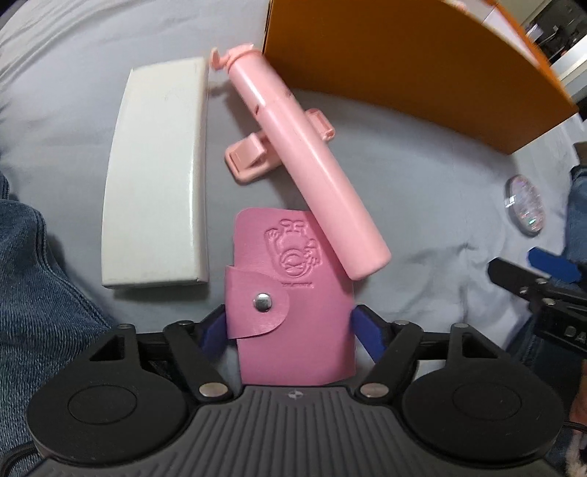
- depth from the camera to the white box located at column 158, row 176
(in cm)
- roughly 13.4 cm
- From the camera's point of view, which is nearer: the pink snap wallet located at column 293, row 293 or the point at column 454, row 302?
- the pink snap wallet located at column 293, row 293
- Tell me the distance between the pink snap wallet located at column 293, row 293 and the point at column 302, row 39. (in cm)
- roughly 16.8 cm
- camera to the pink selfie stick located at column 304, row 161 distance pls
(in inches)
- roughly 5.7 in
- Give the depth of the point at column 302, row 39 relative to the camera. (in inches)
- roughly 5.9 in
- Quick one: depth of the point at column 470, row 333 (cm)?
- roughly 8.1 cm
